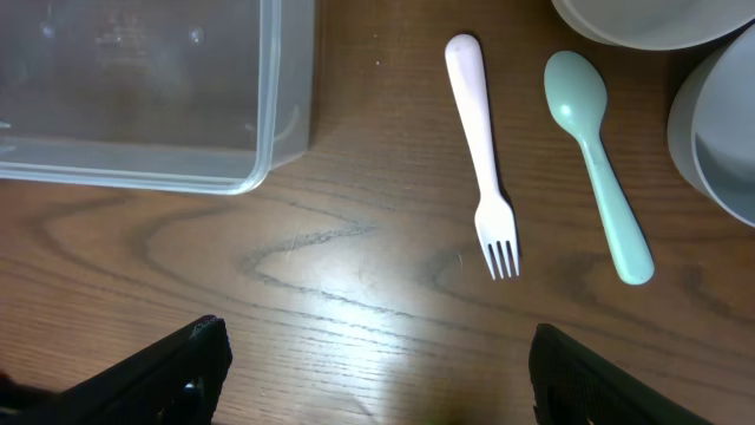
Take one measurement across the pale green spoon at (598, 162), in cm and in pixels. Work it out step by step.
Physical size ≈ 15.8 cm
Opposite edges: (562, 52), (639, 283)
Size in the image = √((639 - 562)² + (283 - 52)²) = 243 px
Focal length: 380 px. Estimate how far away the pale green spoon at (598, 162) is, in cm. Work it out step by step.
Depth = focal length · physical size / size in the image = 380 · 15.8 / 243 = 24.7 cm
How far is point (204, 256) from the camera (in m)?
0.303
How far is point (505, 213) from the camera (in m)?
0.255
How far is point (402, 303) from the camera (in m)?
0.286
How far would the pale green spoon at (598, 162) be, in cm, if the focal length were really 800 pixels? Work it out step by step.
Depth = focal length · physical size / size in the image = 800 · 15.8 / 243 = 52.0 cm
